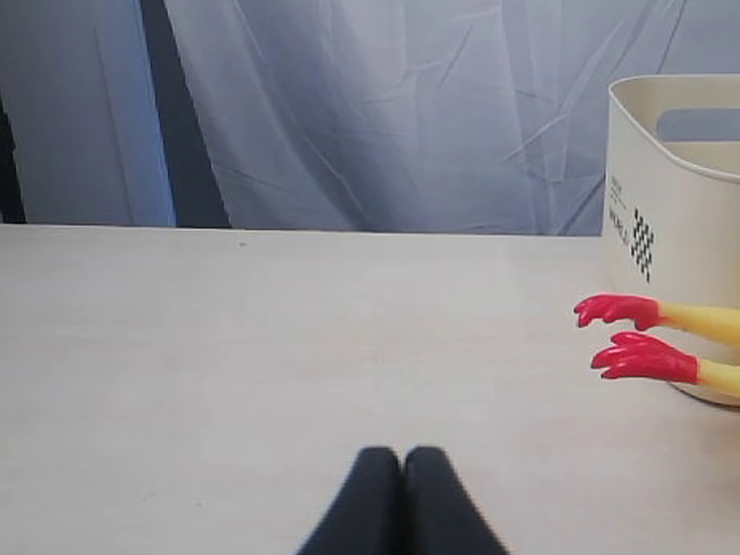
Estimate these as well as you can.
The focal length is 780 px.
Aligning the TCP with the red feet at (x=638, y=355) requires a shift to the right.
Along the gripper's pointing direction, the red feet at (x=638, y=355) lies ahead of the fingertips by 8.7 inches.
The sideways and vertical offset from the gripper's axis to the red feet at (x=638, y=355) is 4.2 inches right and 3.1 inches down.
